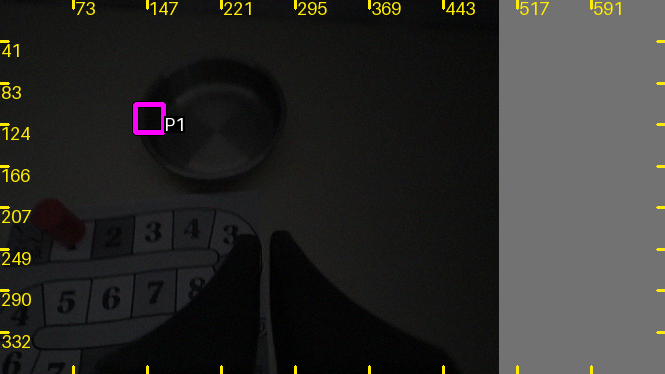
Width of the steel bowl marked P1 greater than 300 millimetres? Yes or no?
No.
